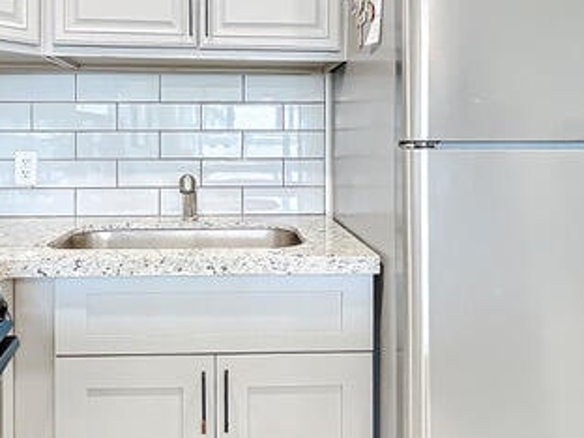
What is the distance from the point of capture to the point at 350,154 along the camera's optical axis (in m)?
1.93

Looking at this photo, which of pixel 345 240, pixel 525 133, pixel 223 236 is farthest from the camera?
pixel 223 236

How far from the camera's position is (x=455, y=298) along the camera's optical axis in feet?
4.53

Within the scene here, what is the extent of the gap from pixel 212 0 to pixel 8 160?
0.89m

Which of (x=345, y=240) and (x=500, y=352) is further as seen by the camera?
(x=345, y=240)

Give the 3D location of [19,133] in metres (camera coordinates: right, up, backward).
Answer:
(-0.92, 0.29, -2.18)

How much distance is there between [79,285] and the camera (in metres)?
1.53

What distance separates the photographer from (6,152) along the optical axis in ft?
7.14

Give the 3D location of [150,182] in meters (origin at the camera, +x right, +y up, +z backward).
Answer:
(-0.48, 0.13, -2.24)

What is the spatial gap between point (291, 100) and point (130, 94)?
0.55 m

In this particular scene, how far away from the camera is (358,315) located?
161 centimetres

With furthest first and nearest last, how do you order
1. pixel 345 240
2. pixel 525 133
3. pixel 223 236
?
pixel 223 236, pixel 345 240, pixel 525 133

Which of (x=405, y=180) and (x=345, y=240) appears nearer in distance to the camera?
(x=405, y=180)

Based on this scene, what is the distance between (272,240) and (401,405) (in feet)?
2.70

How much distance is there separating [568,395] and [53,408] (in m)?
1.11

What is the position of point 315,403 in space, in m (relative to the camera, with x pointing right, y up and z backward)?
(0.05, -0.42, -1.62)

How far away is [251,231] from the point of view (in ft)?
7.08

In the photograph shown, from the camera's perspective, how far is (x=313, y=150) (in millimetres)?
2293

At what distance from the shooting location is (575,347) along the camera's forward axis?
141cm

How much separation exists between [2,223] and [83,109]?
454mm

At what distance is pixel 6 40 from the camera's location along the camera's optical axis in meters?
1.71

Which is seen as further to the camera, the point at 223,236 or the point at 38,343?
the point at 223,236

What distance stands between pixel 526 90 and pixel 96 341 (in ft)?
3.55
